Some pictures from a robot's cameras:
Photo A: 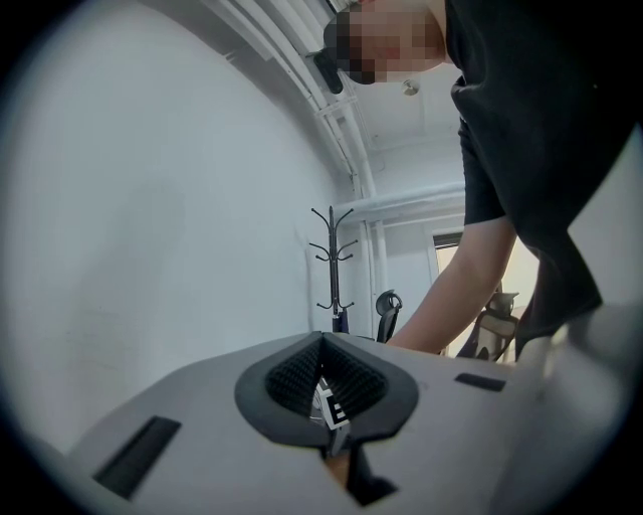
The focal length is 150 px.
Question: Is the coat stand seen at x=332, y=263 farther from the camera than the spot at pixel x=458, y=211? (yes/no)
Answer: no

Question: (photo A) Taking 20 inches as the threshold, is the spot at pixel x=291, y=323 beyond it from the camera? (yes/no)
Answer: yes

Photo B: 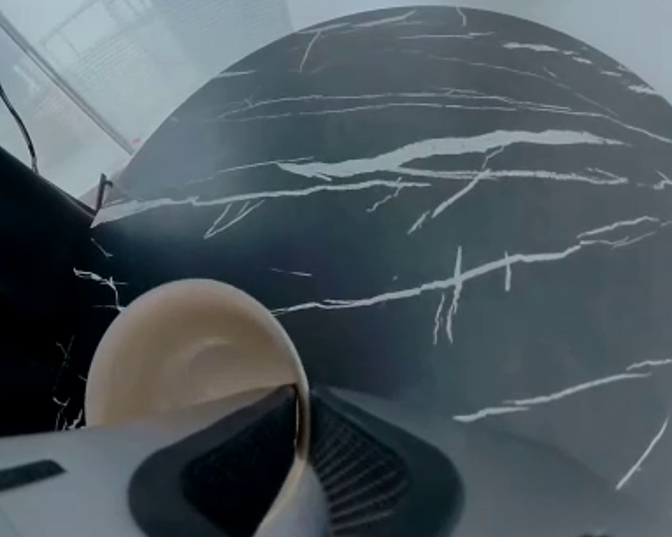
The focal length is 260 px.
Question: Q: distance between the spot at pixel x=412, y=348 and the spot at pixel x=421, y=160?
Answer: approximately 5 inches

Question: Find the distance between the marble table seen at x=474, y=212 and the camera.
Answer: approximately 6 inches

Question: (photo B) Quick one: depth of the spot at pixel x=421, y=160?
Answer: approximately 7 inches

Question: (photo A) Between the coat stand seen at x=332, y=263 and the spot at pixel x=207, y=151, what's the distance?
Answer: approximately 38 inches

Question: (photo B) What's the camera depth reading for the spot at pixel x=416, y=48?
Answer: approximately 9 inches

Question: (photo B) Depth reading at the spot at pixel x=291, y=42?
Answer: approximately 10 inches

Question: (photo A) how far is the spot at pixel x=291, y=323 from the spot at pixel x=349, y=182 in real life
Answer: approximately 79 inches

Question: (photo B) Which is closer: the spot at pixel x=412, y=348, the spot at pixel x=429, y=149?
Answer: the spot at pixel x=412, y=348

